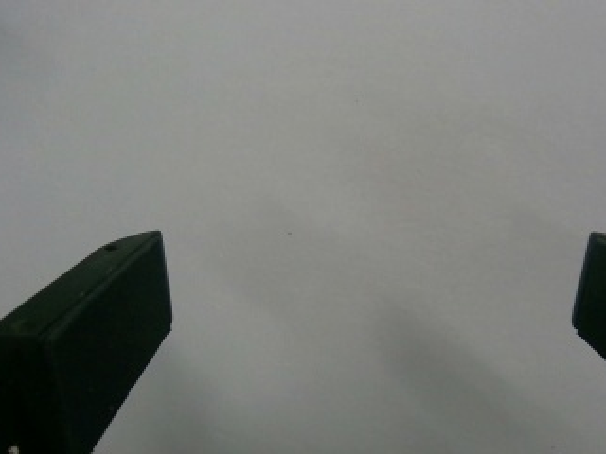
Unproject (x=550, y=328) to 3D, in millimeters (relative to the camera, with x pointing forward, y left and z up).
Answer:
(143, -90, -37)

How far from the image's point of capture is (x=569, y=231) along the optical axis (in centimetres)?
15.6

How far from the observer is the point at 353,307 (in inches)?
6.25

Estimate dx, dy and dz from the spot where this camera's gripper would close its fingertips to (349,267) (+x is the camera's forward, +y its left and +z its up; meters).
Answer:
(0.054, -0.002, -0.010)

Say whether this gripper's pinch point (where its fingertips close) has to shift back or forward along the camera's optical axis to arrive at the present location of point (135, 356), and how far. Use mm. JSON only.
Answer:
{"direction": "back", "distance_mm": 32}

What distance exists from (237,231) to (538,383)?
0.424 ft

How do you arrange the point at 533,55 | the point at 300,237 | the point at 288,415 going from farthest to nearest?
the point at 533,55, the point at 300,237, the point at 288,415

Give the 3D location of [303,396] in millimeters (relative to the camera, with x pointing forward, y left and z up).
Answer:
(148, -1, -61)

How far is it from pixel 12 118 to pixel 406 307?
231mm

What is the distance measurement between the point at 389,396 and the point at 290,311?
0.158 ft

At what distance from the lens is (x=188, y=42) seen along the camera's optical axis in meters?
0.24

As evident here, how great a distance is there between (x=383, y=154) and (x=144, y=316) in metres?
0.13

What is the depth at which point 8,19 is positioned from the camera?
0.901 ft

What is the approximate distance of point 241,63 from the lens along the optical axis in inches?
8.87

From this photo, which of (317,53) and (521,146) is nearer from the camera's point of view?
(521,146)

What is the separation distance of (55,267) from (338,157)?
0.14m

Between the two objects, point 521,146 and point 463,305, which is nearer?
point 463,305

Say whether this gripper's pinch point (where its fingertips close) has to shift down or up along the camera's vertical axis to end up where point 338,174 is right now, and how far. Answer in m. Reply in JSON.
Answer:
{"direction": "up", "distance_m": 0.030}

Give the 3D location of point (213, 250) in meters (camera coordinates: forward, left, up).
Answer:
(0.179, 0.038, -0.010)

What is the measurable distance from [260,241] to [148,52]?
5.62 inches

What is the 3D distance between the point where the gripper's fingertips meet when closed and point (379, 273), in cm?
5.4

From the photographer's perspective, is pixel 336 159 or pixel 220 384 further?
pixel 336 159

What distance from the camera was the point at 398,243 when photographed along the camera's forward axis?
0.17 metres

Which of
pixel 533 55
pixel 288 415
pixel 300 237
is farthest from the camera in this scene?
pixel 533 55

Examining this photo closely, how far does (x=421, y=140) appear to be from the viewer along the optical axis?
7.31 inches

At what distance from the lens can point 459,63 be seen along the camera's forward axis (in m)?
0.20

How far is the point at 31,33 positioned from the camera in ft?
0.87
